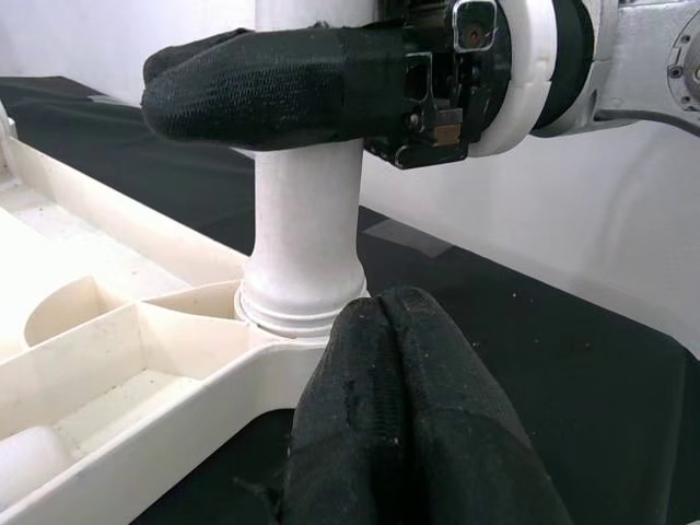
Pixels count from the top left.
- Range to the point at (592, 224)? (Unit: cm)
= 33.8
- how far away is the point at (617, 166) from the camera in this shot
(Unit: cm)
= 31.4
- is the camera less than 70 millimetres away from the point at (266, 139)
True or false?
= False.
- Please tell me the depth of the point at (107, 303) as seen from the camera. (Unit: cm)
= 22.1
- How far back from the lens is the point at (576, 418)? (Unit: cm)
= 23.0
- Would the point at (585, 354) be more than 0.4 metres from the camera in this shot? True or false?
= False.
